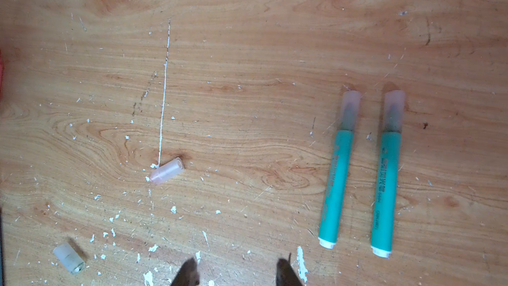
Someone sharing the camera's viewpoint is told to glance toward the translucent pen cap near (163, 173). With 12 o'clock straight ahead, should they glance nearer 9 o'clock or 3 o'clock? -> 9 o'clock
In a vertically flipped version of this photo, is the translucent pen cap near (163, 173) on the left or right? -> left
